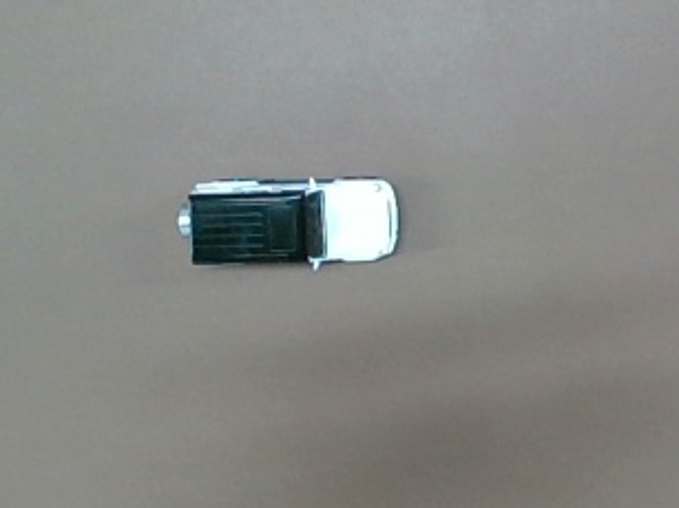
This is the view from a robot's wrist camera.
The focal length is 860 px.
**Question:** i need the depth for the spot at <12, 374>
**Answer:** 0.610 m or so.

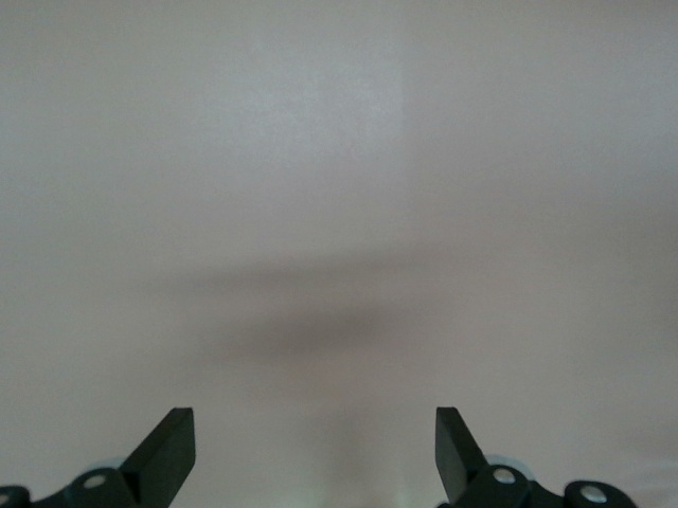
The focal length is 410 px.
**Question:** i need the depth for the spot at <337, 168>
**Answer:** 0.546 m or so.

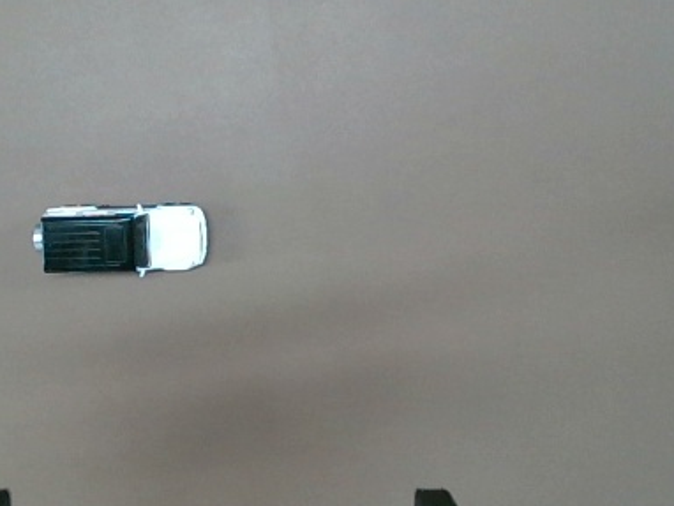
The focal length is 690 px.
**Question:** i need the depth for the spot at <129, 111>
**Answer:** 0.530 m or so.

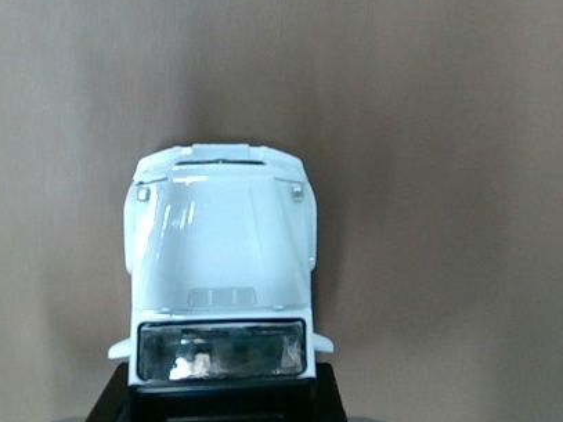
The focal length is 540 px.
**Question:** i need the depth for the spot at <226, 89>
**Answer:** 0.154 m or so.

